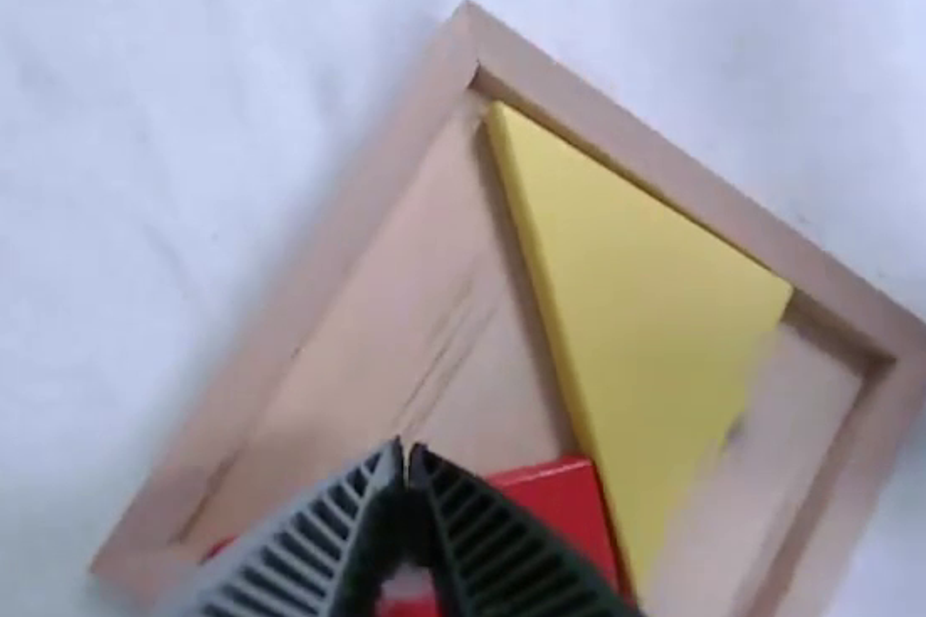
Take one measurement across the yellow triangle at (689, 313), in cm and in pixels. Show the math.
Physical size ≈ 5.1 cm
Edge pixels: (552, 352), (788, 286)
Size in pixels = √((788 - 552)² + (352 - 286)²) = 245 px
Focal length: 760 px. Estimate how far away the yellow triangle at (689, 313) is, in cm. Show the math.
Distance = focal length × physical size / size in pixels = 760 × 5.1 / 245 = 15.8 cm
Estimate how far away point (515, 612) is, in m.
0.090
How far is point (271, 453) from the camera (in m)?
0.137
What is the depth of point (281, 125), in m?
0.143
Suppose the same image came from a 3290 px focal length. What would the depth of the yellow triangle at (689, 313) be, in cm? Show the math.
Distance = focal length × physical size / size in pixels = 3290 × 5.1 / 245 = 68.5 cm
